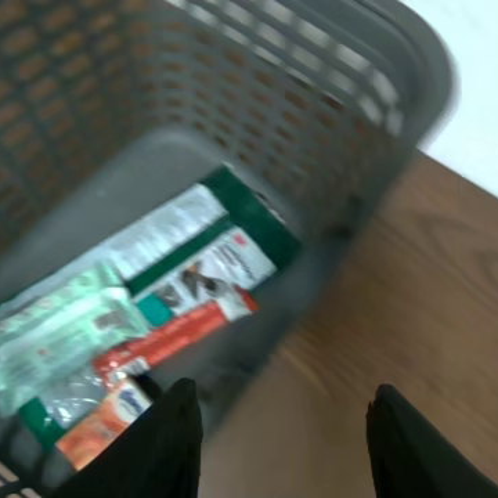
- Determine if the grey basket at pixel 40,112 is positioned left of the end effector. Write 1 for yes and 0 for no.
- 1
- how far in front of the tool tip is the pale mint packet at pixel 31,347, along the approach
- around 9.1 inches
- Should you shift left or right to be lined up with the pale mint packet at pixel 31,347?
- left
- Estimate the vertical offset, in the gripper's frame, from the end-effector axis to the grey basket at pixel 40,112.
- up: 0.4 inches
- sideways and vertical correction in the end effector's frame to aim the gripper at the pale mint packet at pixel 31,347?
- left: 8.6 inches, down: 6.6 inches
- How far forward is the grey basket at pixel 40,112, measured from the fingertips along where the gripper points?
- around 12.4 inches
